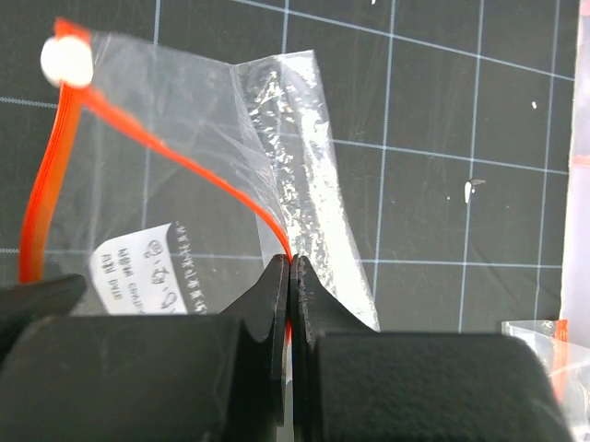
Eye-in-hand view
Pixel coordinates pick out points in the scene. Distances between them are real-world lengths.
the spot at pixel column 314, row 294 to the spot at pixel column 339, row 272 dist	24 centimeters.
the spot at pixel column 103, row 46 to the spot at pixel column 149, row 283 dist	19 centimeters.
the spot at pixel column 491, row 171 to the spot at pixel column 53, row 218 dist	41 centimeters.
